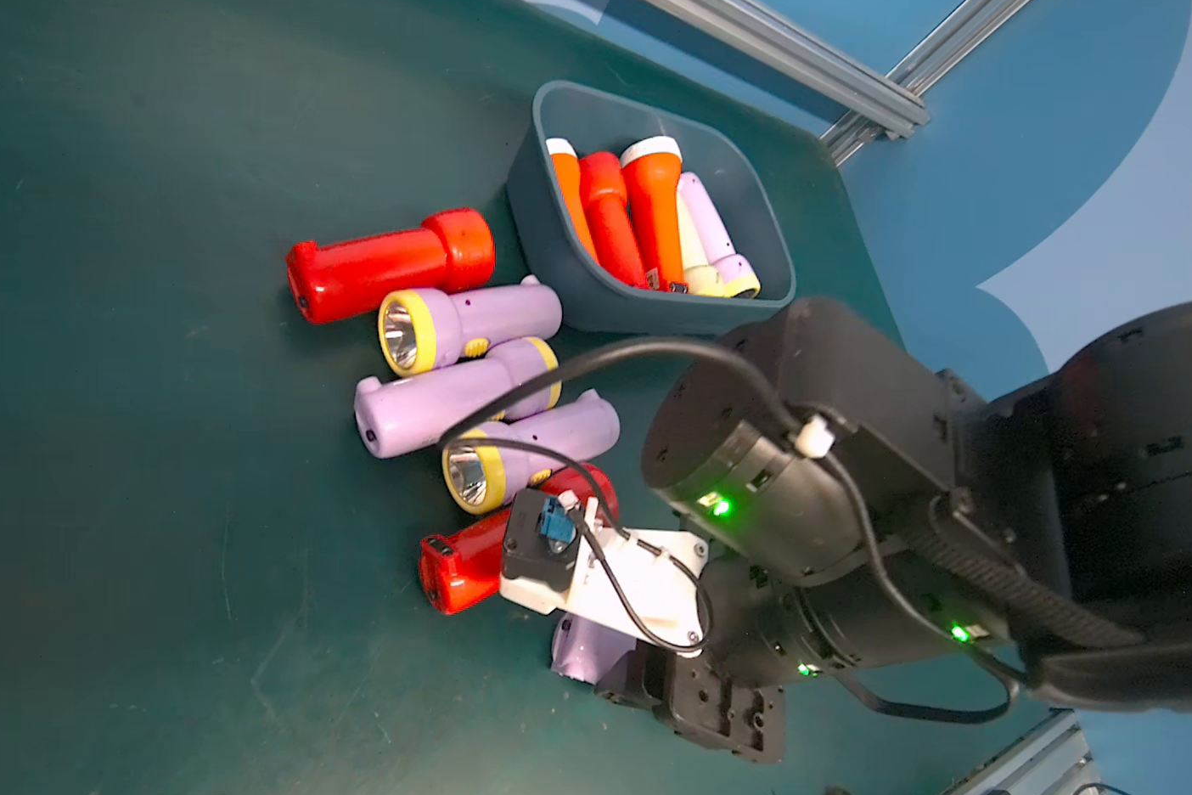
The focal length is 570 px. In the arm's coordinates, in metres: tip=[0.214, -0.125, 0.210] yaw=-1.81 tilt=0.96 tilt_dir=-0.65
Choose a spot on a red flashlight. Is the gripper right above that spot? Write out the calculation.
Red flashlight: at (387, 267)
Spot straight below the gripper: (309, 734)
Error right in the picture ≈ 0.007 m
Error up in the picture ≈ 0.227 m
Picture right, in the arm's axes = (cos(yaw), sin(yaw)) = (cos(-1.81), sin(-1.81)) = (-0.237, -0.972)
Picture up, in the arm's axes = (-sin(yaw), cos(yaw)) = (0.972, -0.237)
Move = error right × picture right + error up × picture up = 0.007 × (-0.237, -0.972) + 0.227 × (0.972, -0.237) = (0.219, -0.061) m
Target = tip + move = (0.214, -0.125) + (0.219, -0.061) = (0.433, -0.186) m
Distance to move = √(0.219² + (-0.061)²) = 0.227 m
Lined up (within 0.02 m)? 0.227 ≥ 0.02, so no
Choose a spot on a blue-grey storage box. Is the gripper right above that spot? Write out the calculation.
Blue-grey storage box: at (542, 218)
Spot straight below the gripper: (309, 734)
Error right in the picture ≈ 0.106 m
Error up in the picture ≈ 0.300 m
Picture right, in the arm's axes = (cos(yaw), sin(yaw)) = (cos(-1.81), sin(-1.81)) = (-0.237, -0.972)
Picture up, in the arm's axes = (-sin(yaw), cos(yaw)) = (0.972, -0.237)
Move = error right × picture right + error up × picture up = 0.106 × (-0.237, -0.972) + 0.300 × (0.972, -0.237) = (0.266, -0.174) m
Target = tip + move = (0.214, -0.125) + (0.266, -0.174) = (0.480, -0.299) m
Distance to move = √(0.266² + (-0.174)²) = 0.318 m
Lined up (within 0.02 m)? 0.318 ≥ 0.02, so no
